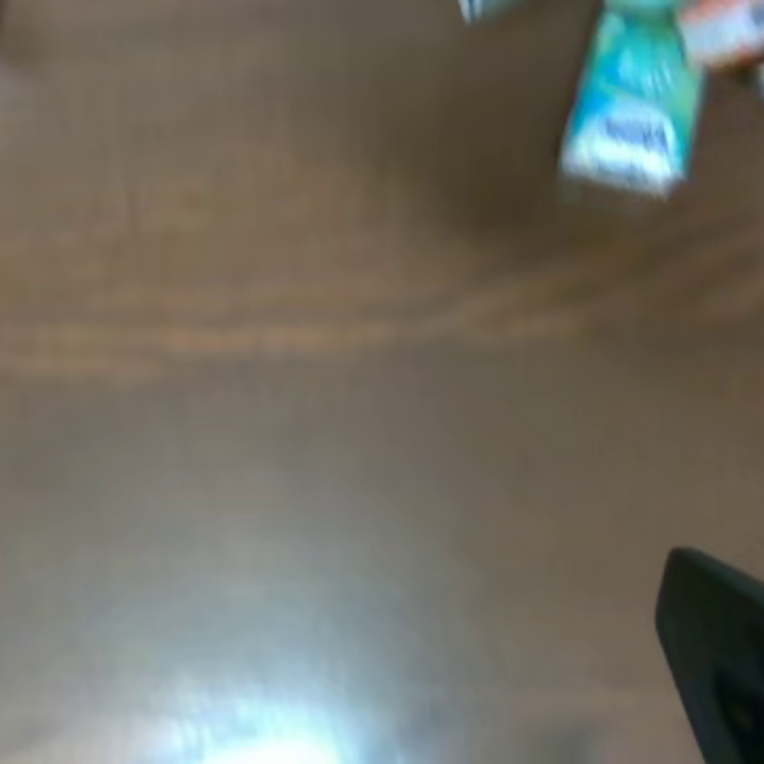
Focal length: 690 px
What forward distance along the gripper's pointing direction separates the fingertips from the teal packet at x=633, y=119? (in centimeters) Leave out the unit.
27.1
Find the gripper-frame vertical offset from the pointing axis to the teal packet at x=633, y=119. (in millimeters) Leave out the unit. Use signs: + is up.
49
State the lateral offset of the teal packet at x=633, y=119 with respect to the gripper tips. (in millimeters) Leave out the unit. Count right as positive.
161
